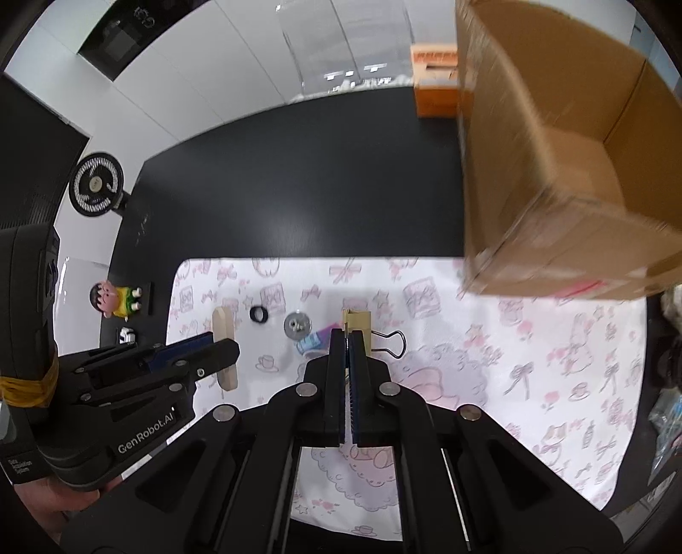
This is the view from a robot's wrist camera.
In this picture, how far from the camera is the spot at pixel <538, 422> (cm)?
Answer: 18.6
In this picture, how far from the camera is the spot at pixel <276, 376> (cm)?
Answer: 30.1
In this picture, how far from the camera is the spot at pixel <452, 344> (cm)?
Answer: 24.3
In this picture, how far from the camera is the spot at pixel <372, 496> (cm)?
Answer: 22.7
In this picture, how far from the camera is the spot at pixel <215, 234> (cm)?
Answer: 38.3
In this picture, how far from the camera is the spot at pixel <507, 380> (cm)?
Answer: 21.3
